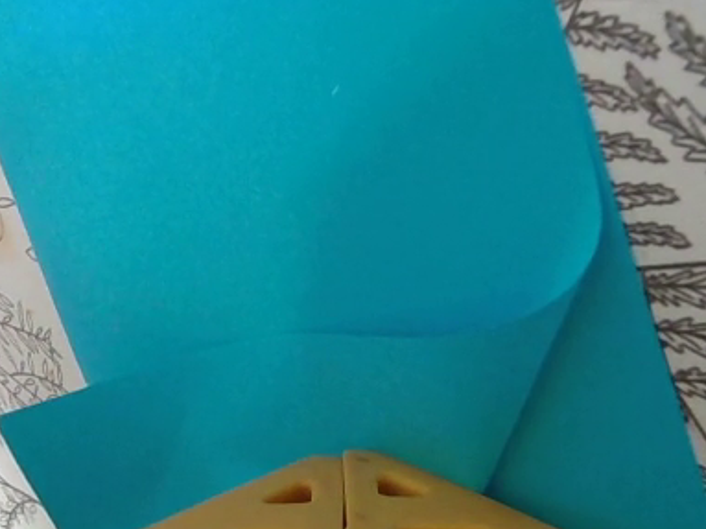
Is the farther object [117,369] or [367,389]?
[117,369]

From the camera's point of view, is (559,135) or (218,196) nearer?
(559,135)

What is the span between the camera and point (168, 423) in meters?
0.117

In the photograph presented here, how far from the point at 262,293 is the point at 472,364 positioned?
0.099 feet

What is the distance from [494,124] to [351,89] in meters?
0.016

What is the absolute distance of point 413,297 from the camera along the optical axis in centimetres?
7.8

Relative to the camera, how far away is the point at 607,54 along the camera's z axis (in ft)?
0.190

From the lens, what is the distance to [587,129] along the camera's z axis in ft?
0.200

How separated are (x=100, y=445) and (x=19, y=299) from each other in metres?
0.036

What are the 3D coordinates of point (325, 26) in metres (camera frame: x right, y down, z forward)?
(-0.003, -0.024, 0.073)

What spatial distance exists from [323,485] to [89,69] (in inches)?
2.54

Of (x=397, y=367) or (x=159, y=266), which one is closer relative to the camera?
(x=397, y=367)

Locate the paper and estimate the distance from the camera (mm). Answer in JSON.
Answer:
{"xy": [268, 82], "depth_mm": 80}

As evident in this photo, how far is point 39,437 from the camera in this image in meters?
0.120

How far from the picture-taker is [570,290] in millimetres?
66

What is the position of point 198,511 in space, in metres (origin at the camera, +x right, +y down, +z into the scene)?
(-0.016, 0.026, 0.077)

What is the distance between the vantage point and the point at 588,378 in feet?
0.224

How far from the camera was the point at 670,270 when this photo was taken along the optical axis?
0.200 ft
